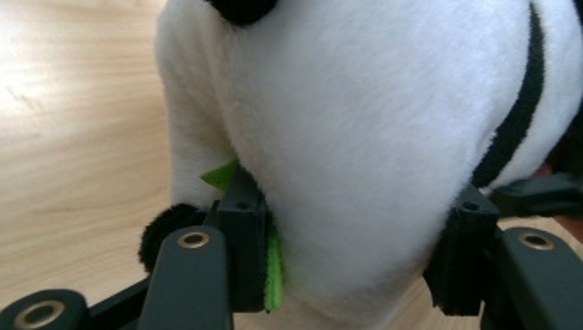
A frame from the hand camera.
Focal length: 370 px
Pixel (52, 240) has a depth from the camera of 20 cm.
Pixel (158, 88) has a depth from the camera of 32 cm.
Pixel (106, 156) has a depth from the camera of 25 cm.
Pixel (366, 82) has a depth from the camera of 8 cm.
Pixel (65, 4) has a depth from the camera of 35 cm.
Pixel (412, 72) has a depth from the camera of 8 cm.
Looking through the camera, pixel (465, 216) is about 8 cm away.
